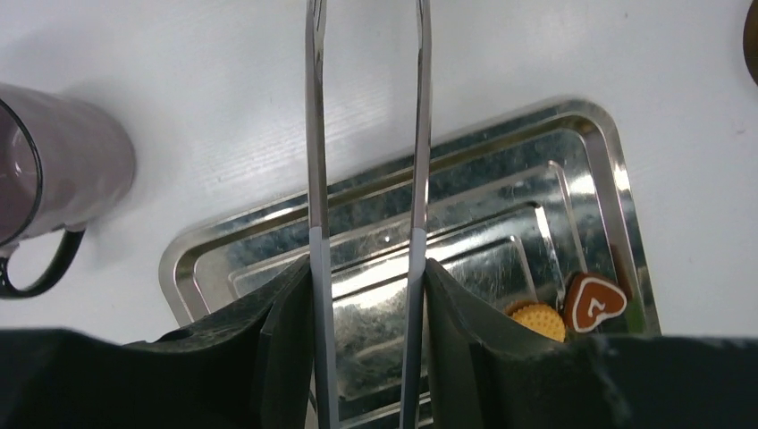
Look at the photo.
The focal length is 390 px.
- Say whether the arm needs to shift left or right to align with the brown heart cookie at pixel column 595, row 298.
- right
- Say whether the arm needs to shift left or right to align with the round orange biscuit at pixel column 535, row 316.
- right
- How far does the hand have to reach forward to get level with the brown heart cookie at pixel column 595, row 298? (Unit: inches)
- 2.4 inches
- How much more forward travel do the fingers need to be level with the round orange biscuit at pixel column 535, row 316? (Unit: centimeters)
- 4.8 centimeters
